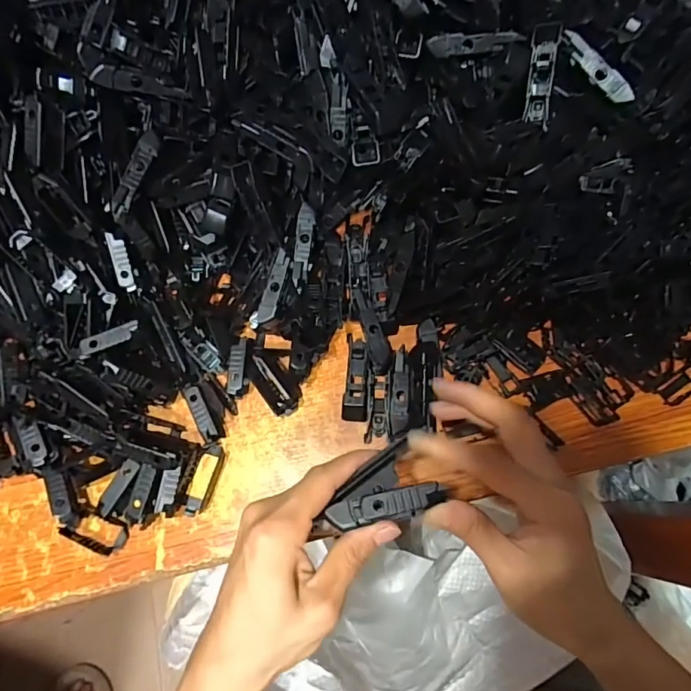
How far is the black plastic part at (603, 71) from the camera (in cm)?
32.4
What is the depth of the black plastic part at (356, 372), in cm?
36.2
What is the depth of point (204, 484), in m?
0.344
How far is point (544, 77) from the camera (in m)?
0.324
